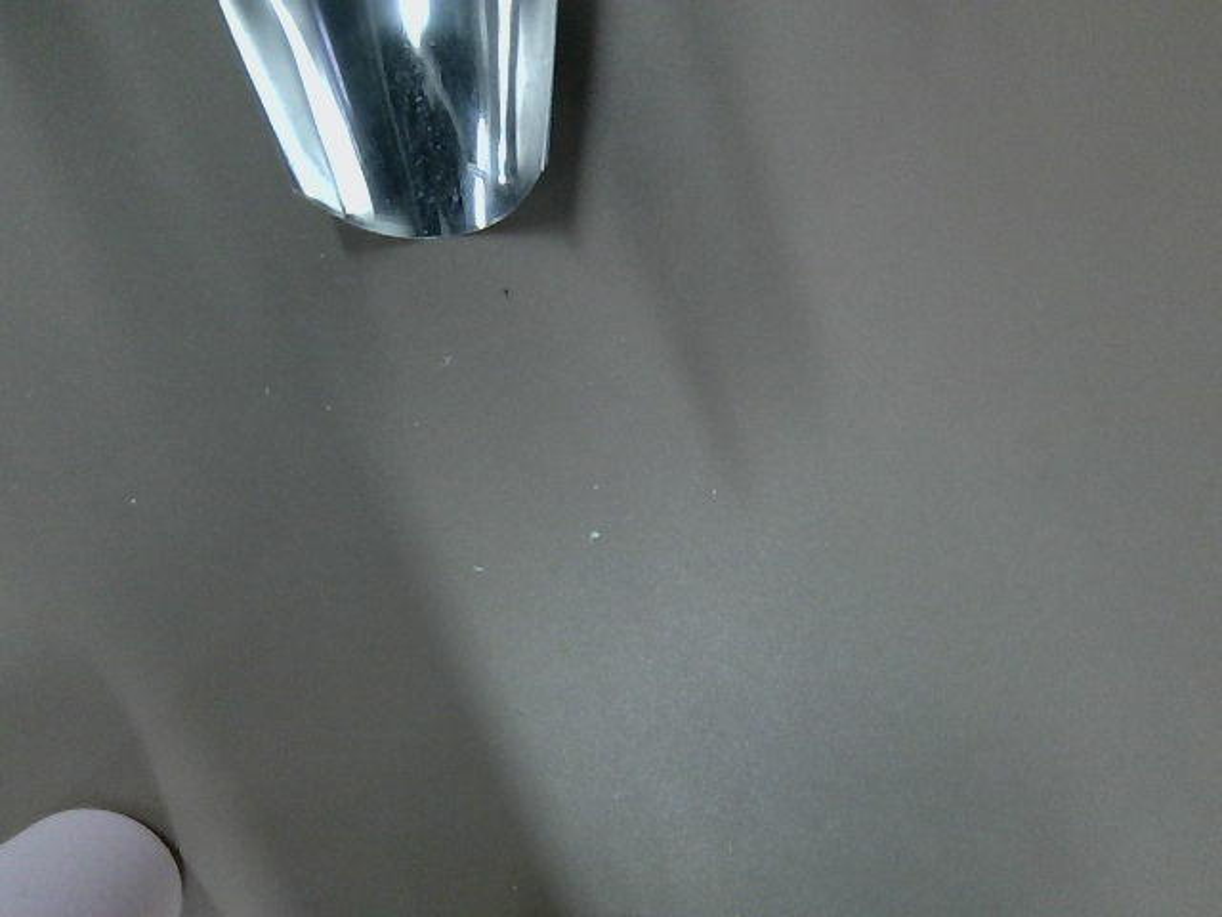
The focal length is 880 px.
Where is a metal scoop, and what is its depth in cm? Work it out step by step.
Location: (392, 106)
Opposite edges: (268, 119), (550, 119)
Apparent size = 550 - 268 = 282 px
True size ≈ 7.6 cm
Distance = focal length * true size / apparent size = 880 * 7.6 / 282 = 23.7 cm
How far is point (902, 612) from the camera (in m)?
0.287
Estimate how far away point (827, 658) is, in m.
0.289
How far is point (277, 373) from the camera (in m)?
0.271
